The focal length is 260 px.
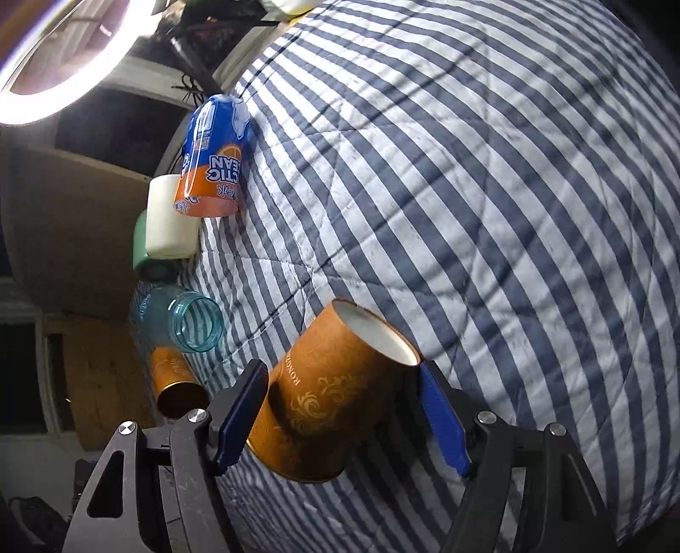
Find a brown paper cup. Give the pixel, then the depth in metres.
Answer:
(327, 391), 0.108 metres

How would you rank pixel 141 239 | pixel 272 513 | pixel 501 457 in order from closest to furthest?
pixel 501 457
pixel 272 513
pixel 141 239

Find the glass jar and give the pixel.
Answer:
(187, 319)

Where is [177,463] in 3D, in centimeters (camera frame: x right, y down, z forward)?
(-4.6, 4.7, 5.1)

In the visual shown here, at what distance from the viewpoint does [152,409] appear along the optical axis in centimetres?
49.9

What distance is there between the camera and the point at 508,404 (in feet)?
0.352

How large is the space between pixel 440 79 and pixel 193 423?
0.220 metres

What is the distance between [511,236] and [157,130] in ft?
2.029

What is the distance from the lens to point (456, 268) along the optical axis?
0.126 m

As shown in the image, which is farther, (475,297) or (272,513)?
(272,513)

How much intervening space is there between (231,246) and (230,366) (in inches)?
4.77

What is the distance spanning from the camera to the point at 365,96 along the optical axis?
151mm

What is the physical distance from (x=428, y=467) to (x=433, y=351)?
0.251 feet

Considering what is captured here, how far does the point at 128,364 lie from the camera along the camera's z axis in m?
0.589

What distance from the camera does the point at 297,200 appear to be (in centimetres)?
18.8

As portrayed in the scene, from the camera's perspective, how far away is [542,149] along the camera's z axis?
91 mm

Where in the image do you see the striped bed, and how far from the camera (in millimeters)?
(510, 192), 106 millimeters

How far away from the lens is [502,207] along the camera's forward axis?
110mm

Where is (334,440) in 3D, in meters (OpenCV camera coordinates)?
(-0.003, 0.068, 0.110)

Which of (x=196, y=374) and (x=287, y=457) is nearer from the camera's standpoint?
(x=287, y=457)
